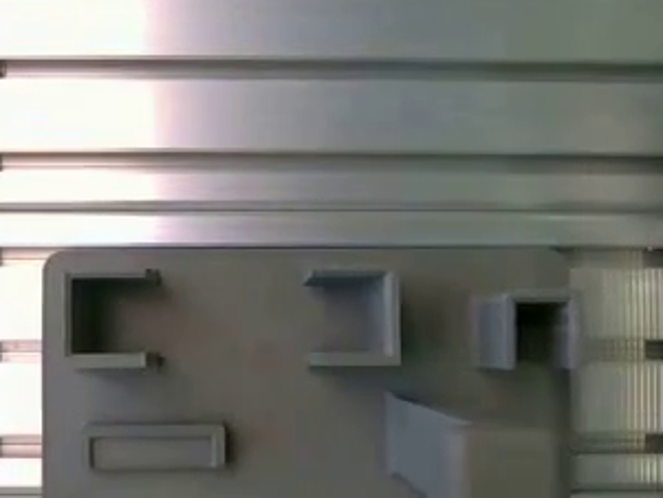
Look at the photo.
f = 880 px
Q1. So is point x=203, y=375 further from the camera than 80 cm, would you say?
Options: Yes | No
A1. No

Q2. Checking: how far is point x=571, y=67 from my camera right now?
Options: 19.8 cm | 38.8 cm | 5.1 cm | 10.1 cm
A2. 38.8 cm

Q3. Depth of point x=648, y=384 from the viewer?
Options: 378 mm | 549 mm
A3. 378 mm

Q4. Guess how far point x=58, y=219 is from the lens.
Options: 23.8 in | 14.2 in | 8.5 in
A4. 14.2 in

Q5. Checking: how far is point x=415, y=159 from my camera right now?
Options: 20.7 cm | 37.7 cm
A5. 37.7 cm

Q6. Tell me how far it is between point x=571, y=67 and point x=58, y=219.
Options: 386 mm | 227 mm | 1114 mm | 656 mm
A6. 227 mm

